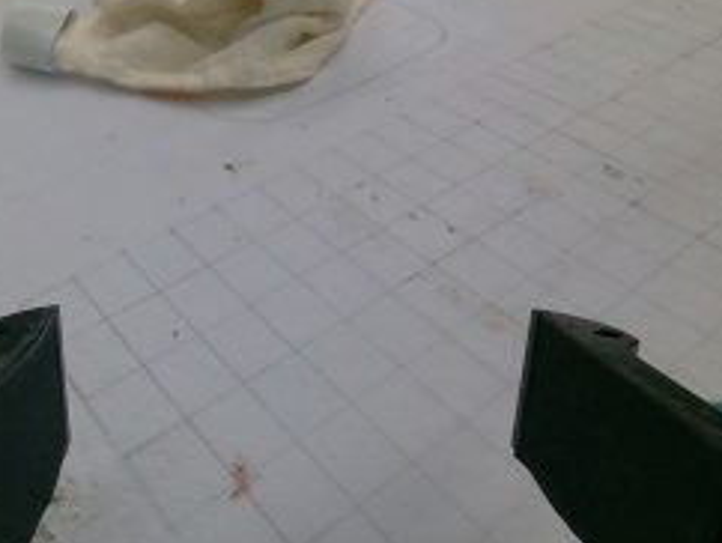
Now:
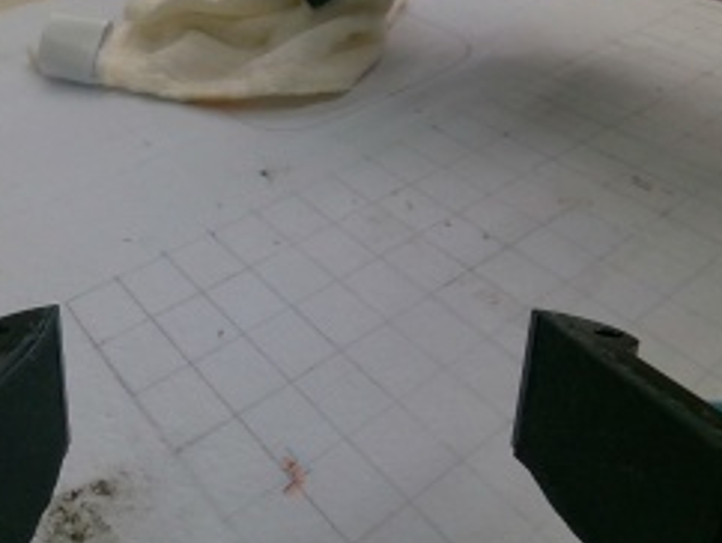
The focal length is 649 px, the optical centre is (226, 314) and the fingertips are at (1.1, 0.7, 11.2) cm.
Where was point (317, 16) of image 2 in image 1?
[274, 11]
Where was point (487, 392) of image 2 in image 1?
[443, 391]
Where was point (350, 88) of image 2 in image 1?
[317, 75]
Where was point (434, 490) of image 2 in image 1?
[383, 495]
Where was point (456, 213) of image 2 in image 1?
[422, 206]
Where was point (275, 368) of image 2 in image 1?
[229, 369]
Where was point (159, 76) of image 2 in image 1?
[117, 61]
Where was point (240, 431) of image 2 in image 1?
[190, 435]
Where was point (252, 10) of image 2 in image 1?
[209, 9]
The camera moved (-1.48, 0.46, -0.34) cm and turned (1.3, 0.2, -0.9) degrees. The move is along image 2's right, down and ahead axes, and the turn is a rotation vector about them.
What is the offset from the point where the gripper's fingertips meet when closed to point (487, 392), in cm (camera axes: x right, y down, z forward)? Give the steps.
In image 1: (443, 391)
Lens distortion: small
With the camera's turn undone = (443, 391) rotated by (-1.3, -0.2, 0.9) degrees = (440, 409)
Parallax in x = 440 - 487 = -47 px
Pixels from centre = 440 - 226 = 214 px
Depth = (focal length · move right - pixels from centre · move ahead) / parallax = (649 · (-1.48) - 214 · (-0.34)) / (-47) = (-960.52 - (-72.76)) / (-47) = -887.76 / (-47) = 18.9 cm
Right of the camera = (x - centre x) · depth / focal length = (487 - 226) · 18.9 / 649 = 7.6 cm
Down from the camera = (y - centre y) · depth / focal length = (392 - 314) · 18.9 / 649 = 2.3 cm
Offset = (right, down, depth) - fingertips = (7.6, 2.3, 18.9) - (1.1, 0.7, 11.2) = (6.5, 1.6, 7.7) cm
Would the fingertips close on that exact spot? no
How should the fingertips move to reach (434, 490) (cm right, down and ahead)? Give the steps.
In image 1: (383, 495)
Lens distortion: small
With the camera's turn undone = (383, 495) rotated by (-1.3, -0.2, 0.9) degrees = (379, 513)
Parallax in x = 379 - 434 = -55 px
Pixels from centre = 379 - 226 = 153 px
Depth = (focal length · move right - pixels from centre · move ahead) / parallax = (649 · (-1.48) - 153 · (-0.34)) / (-55) = (-960.52 - (-52.02)) / (-55) = -908.5 / (-55) = 16.5 cm
Right of the camera = (x - centre x) · depth / focal length = (434 - 226) · 16.5 / 649 = 5.3 cm
Down from the camera = (y - centre y) · depth / focal length = (490 - 314) · 16.5 / 649 = 4.5 cm
Offset = (right, down, depth) - fingertips = (5.3, 4.5, 16.5) - (1.1, 0.7, 11.2) = (4.2, 3.8, 5.3) cm
Would the fingertips close on that exact spot? no
